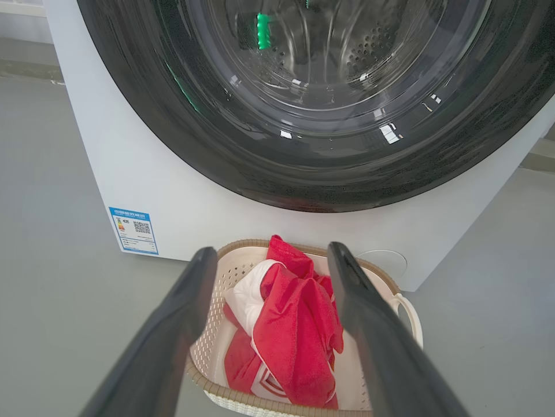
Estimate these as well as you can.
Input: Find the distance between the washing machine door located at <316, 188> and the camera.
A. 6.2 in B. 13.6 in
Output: B
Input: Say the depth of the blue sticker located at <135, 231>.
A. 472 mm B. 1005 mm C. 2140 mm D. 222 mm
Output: A
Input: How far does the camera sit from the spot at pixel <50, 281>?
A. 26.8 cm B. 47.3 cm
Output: B
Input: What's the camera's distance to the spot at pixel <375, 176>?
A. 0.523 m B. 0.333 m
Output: B
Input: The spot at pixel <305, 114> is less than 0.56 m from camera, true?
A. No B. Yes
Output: B
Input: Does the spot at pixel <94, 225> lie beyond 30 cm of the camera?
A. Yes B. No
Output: A
